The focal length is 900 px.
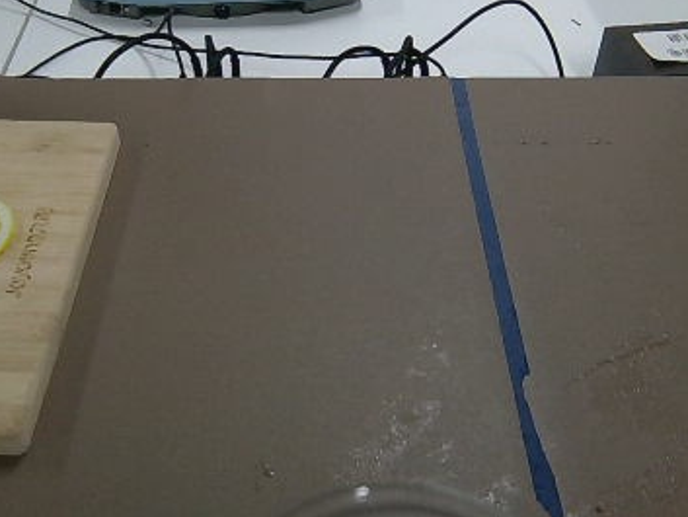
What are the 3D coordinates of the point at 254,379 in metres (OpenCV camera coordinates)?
(-0.045, 0.060, 0.455)

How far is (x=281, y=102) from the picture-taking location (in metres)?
0.624

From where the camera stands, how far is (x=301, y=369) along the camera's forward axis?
1.509 ft

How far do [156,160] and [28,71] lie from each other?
32.5 cm

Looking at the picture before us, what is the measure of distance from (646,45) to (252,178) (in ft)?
1.259

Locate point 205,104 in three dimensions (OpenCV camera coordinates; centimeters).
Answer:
(-9.6, -10.7, 61.9)

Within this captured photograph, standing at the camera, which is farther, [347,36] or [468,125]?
[347,36]

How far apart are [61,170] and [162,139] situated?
0.254 feet

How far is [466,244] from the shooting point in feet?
1.735

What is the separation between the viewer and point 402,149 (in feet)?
1.938

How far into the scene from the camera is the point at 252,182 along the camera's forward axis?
56.2 cm

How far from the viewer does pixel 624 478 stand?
0.424m

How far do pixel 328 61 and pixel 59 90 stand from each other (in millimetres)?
300

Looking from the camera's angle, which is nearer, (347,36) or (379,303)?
(379,303)

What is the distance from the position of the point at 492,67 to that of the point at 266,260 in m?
0.424

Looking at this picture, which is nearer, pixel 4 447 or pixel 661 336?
pixel 4 447

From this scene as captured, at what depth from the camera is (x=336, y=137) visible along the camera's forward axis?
0.597 m

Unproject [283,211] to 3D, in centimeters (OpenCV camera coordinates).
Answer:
(-3.7, -2.8, 54.4)

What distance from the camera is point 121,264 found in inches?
19.96

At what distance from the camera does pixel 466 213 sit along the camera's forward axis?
548mm

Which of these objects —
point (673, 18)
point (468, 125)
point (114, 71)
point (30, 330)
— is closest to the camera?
point (30, 330)

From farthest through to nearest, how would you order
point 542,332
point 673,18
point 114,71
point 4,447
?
point 673,18, point 114,71, point 542,332, point 4,447

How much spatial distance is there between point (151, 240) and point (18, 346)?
0.352 feet
